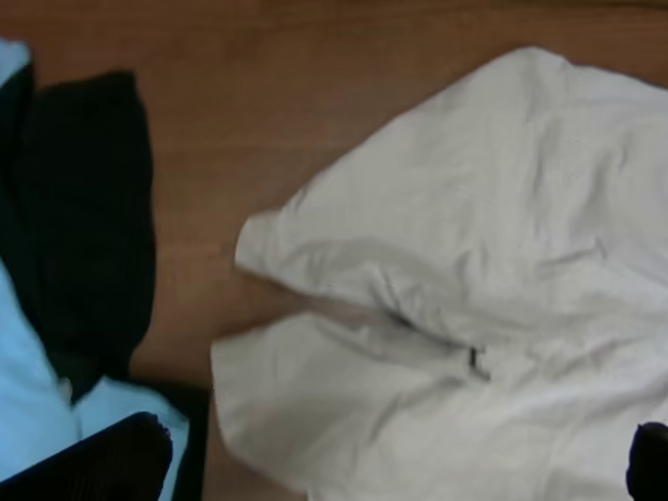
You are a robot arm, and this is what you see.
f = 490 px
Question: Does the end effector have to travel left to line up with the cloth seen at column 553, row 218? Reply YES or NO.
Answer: NO

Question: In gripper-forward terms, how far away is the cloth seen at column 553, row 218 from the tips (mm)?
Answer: 379

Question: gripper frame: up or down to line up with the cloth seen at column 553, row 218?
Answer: down

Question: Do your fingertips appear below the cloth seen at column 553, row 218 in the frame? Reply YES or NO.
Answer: YES

